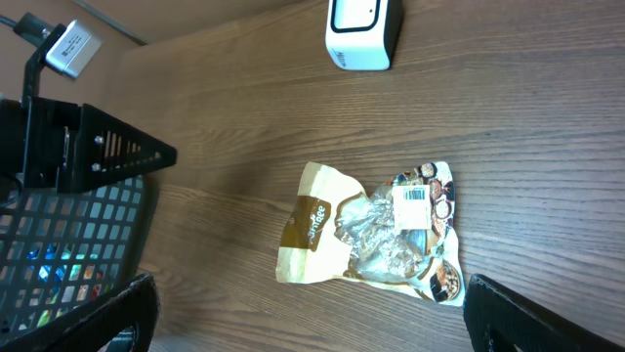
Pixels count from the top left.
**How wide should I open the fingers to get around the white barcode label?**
40 mm

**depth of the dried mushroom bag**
Approximately 370 mm.

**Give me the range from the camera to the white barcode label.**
Its depth is about 361 mm.

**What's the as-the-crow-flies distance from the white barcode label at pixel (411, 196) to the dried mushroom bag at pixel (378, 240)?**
About 64 mm apart.

